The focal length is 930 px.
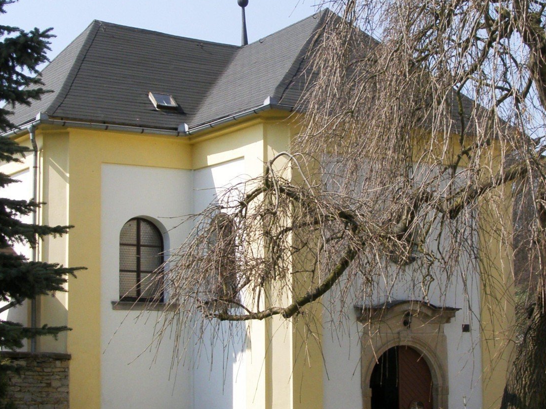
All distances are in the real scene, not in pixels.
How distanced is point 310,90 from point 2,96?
3874 mm

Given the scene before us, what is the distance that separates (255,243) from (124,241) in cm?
1039

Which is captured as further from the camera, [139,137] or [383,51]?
[139,137]

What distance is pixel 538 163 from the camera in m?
7.82

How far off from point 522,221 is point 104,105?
40.3ft

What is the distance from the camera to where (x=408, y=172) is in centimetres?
917

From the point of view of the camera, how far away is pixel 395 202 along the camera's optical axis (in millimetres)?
8904

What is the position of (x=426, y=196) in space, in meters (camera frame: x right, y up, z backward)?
(1.41, 0.07, -8.57)

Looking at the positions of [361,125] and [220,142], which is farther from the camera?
[220,142]

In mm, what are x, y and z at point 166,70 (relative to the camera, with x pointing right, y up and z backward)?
(-2393, 3002, -20992)

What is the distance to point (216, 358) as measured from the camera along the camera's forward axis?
59.9 ft

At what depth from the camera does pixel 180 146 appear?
1927 centimetres

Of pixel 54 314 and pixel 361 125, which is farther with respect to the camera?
pixel 54 314

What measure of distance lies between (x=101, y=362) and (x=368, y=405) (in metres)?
5.12

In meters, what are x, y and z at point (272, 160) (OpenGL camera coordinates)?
(-0.01, 0.42, -8.88)

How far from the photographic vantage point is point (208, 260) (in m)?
8.46

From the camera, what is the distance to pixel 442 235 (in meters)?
9.04

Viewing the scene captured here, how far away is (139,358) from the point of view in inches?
717

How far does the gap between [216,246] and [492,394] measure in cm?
1229

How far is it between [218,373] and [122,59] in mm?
7338

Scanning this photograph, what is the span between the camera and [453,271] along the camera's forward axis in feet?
28.4
